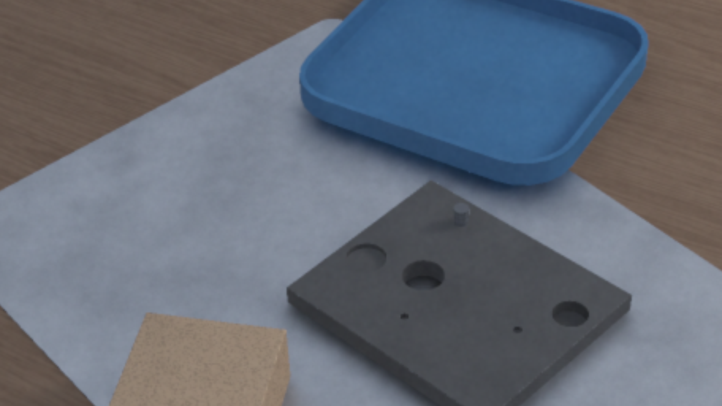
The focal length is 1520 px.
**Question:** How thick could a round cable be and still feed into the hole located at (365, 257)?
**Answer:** 0.028 m

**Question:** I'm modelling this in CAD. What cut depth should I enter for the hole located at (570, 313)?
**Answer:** 0.010 m

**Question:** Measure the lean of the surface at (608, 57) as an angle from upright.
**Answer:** 90°

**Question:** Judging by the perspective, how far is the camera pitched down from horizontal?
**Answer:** 42°

